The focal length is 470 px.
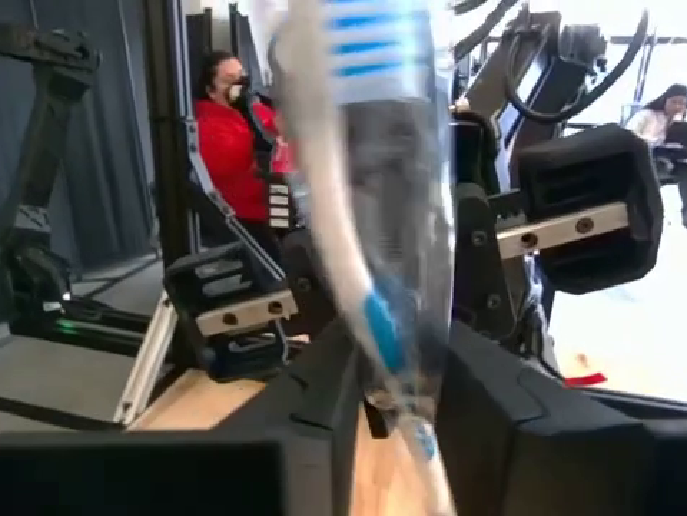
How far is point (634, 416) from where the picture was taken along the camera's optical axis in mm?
465

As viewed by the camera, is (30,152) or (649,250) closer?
(649,250)

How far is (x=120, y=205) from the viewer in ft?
9.82

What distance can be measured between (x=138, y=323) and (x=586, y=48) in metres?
0.61

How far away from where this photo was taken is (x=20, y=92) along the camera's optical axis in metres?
2.26

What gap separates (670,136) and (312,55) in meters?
3.91

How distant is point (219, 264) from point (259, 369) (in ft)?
0.16

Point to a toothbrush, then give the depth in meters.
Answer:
[337, 237], 0.083 meters

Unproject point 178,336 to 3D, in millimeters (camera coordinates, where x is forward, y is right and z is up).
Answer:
(552, -194, -92)

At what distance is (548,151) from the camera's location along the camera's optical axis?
166 mm

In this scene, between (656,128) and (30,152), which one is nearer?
(30,152)

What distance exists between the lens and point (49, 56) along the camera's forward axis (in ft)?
1.89

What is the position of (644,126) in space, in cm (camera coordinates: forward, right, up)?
(316.8, 210.3, 91.3)

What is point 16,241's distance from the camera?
0.59 meters

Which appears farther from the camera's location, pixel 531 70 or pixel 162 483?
pixel 531 70

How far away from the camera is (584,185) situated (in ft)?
0.56

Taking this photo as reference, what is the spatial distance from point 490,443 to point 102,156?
3179 mm

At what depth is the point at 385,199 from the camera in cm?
8.9
